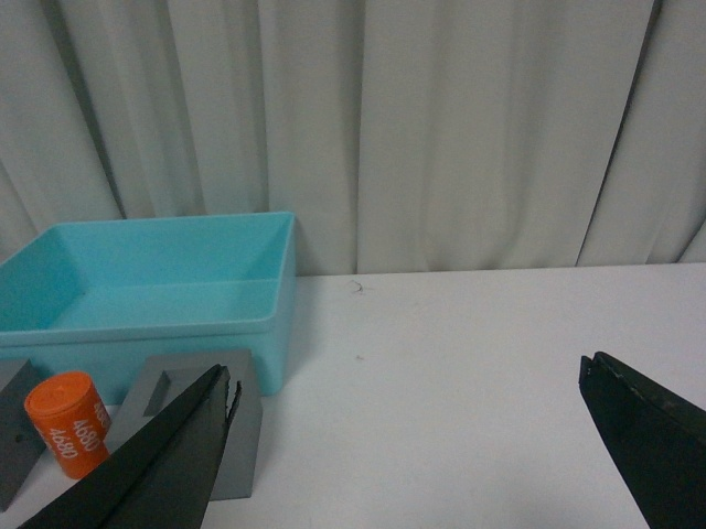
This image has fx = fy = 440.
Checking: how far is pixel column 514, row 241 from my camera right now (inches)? Approximately 24.1 inches.
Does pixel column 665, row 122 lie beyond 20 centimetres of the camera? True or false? True.
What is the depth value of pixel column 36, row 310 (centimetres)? I'd estimate 51.5 centimetres.
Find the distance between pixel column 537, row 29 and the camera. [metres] Looks like 0.465 metres.
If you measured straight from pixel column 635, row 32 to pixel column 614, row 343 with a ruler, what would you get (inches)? ~13.1 inches
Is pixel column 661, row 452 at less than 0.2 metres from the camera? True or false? True.
